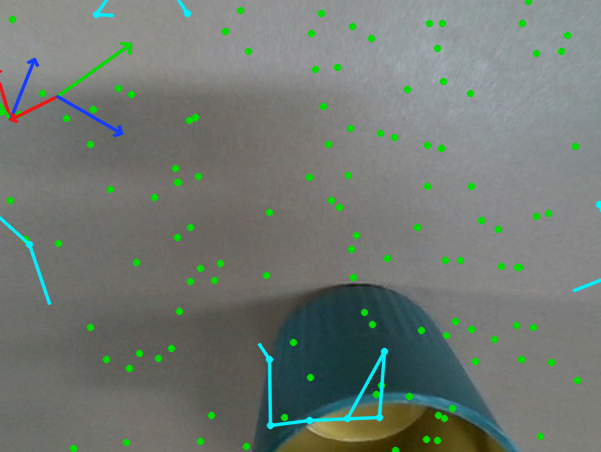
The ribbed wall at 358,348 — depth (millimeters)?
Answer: 180 millimeters.
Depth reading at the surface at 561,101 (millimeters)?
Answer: The depth is 221 millimeters.
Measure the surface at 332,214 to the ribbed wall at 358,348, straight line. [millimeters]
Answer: I get 68 millimeters.
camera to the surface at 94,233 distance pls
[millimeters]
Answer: About 236 millimeters from the camera.
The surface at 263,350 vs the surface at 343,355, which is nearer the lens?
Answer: The surface at 343,355, I think.
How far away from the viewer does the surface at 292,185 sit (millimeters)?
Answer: Around 230 millimeters.
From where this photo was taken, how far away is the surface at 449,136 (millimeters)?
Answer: Looks like 225 millimeters.
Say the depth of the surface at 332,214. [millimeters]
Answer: Estimated at 232 millimeters.
